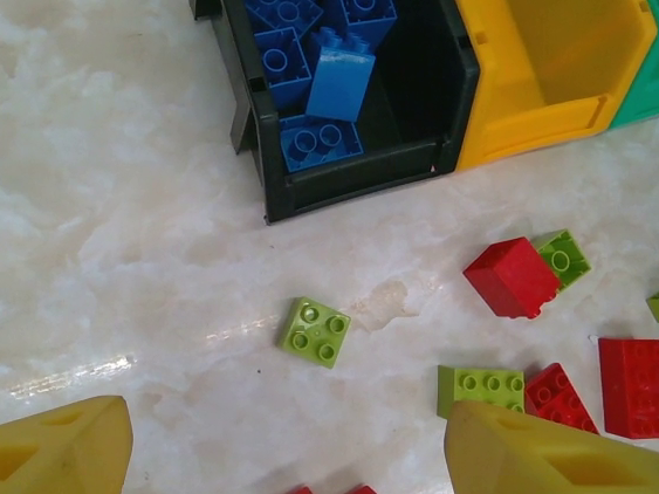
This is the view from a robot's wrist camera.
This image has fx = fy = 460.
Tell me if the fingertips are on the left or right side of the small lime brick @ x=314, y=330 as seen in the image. Left
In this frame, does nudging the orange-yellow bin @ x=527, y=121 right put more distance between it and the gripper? Yep
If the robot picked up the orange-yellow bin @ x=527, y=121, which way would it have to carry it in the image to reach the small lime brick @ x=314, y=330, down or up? Down
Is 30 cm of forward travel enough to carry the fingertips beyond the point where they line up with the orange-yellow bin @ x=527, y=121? Yep
